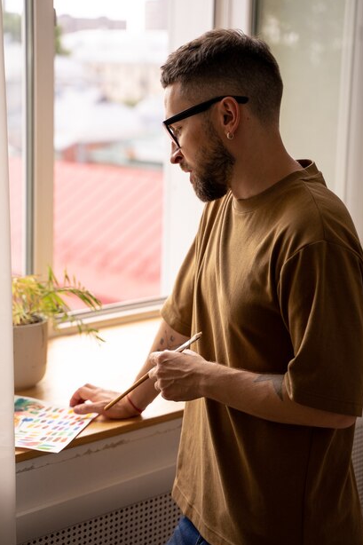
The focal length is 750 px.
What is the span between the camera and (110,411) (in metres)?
1.77

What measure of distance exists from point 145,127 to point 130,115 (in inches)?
55.6

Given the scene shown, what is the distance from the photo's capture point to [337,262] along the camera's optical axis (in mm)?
1247

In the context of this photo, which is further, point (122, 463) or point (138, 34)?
point (138, 34)

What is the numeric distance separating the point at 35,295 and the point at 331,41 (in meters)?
1.24

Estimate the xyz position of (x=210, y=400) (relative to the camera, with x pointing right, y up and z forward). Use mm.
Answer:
(58, -253, 1484)

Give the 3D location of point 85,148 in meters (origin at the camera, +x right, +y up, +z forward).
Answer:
(-1.03, 1.33, 8.07)

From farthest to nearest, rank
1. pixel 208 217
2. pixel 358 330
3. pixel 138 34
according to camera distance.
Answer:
pixel 138 34
pixel 208 217
pixel 358 330

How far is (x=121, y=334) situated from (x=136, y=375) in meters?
0.58

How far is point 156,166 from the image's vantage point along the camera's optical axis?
7288 mm

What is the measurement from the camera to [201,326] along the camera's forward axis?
157 cm

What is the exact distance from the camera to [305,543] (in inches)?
54.0

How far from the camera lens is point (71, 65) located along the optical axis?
3.38 m

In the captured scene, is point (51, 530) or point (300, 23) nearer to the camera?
point (51, 530)

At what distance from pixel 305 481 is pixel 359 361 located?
10.6 inches

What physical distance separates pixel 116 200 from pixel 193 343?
6.14 metres

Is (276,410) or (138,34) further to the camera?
(138,34)

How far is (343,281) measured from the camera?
1.24 metres

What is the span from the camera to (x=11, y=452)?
1440 millimetres

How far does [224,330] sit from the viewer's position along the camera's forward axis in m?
1.44

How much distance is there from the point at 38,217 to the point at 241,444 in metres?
1.13

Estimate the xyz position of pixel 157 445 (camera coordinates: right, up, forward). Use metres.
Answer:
(-0.06, -0.44, 1.90)

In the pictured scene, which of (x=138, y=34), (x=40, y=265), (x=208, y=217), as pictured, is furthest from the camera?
(x=138, y=34)
